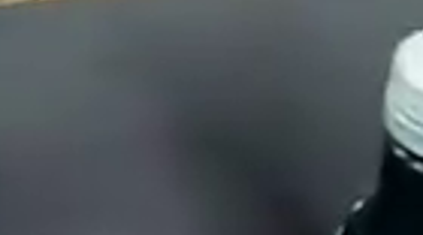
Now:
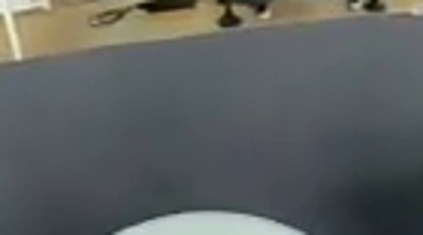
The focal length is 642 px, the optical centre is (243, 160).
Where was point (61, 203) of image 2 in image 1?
[173, 119]
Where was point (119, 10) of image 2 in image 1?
out of view
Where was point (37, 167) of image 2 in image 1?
[144, 86]
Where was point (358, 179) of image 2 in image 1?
out of view
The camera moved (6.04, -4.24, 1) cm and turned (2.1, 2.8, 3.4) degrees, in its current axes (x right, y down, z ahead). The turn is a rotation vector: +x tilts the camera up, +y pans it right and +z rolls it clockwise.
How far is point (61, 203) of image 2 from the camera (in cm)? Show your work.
Same point in image 1: (173, 119)
Lens distortion: too large to triangulate
Estimated depth ~ 47.5 cm
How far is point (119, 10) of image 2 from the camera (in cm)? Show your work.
Same point in image 1: out of view, so can't triangulate
Estimated depth ~ 265.7 cm
